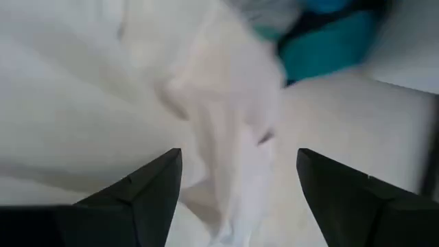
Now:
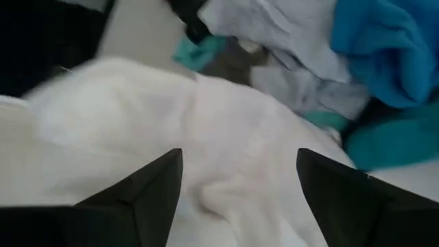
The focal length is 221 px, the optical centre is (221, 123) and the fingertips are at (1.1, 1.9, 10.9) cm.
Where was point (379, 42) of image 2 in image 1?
out of view
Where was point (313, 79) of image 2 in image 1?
out of view
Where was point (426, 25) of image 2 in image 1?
out of view
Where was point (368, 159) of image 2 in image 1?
[298, 70]
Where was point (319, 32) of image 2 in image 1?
out of view
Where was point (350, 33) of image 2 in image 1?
out of view
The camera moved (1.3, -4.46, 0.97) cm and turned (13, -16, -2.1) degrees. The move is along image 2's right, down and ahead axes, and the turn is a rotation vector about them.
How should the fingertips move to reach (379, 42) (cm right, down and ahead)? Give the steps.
Match in image 1: out of view, so can't triangulate
Depth ≈ 19.2 cm
Right of the camera ≈ 13.9 cm
Down from the camera ≈ -7.1 cm
From the fingertips = (right, down, depth) − fingertips = (13.9, -7.1, 19.2) − (1.1, 1.9, 10.9) = (12.8, -9.0, 8.3) cm
Between the fingers? no
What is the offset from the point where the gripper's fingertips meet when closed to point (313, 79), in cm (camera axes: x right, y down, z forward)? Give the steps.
Match in image 1: out of view, so can't triangulate
Depth ≈ 24.0 cm
Right of the camera = (x − centre x) × depth / focal length = (313 − 221) × 24.0 / 221 = 10.0 cm
Down from the camera = (y − centre y) × depth / focal length = (79 − 123) × 24.0 / 221 = -4.8 cm
From the fingertips = (right, down, depth) − fingertips = (10.0, -4.8, 24.0) − (1.1, 1.9, 10.9) = (8.9, -6.7, 13.1) cm
Between the fingers? no
